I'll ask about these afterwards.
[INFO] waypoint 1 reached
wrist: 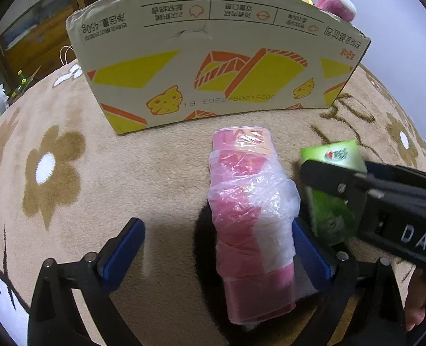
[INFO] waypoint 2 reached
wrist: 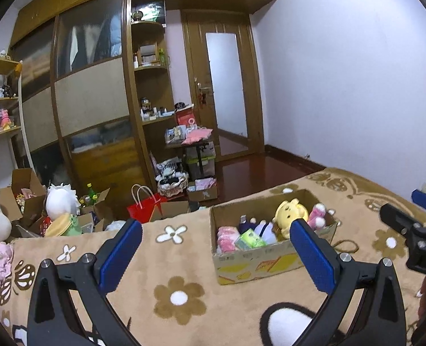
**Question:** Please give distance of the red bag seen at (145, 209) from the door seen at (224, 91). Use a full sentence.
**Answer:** The 3D distance between the red bag seen at (145, 209) and the door seen at (224, 91) comes to 1673 mm.

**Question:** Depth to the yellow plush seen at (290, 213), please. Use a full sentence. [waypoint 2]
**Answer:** The depth at the yellow plush seen at (290, 213) is 318 mm.

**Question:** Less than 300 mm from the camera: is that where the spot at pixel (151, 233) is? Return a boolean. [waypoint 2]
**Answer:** False

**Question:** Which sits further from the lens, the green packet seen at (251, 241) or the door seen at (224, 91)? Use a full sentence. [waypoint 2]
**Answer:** In terms of distance to the camera, between the door seen at (224, 91) and the green packet seen at (251, 241) the larger belongs to the door.

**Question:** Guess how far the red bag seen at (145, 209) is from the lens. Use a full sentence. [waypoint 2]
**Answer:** Looking through the camera, the red bag seen at (145, 209) is about 907 mm away.

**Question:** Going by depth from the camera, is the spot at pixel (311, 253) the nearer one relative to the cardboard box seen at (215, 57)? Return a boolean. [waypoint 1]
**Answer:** True

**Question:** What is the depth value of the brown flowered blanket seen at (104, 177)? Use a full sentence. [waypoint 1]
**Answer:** The z-distance from the camera to the brown flowered blanket seen at (104, 177) is 122 mm.

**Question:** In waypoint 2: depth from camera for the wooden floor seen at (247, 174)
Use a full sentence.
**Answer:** The depth at the wooden floor seen at (247, 174) is 1849 mm.

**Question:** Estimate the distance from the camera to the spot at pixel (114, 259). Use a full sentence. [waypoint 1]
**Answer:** Seen from the camera, the spot at pixel (114, 259) lies at a depth of 67 mm.

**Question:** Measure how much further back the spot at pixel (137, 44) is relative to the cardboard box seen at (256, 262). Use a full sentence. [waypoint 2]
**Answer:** The depth of the spot at pixel (137, 44) exceeds that of the cardboard box seen at (256, 262) by 867 mm.

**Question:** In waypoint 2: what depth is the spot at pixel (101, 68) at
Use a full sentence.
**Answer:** The distance from the camera to the spot at pixel (101, 68) comes out to 959 mm.

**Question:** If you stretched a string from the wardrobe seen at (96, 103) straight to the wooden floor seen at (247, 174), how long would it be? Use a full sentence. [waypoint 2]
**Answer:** The estimated distance from the wooden floor seen at (247, 174) to the wardrobe seen at (96, 103) is 1583 mm.

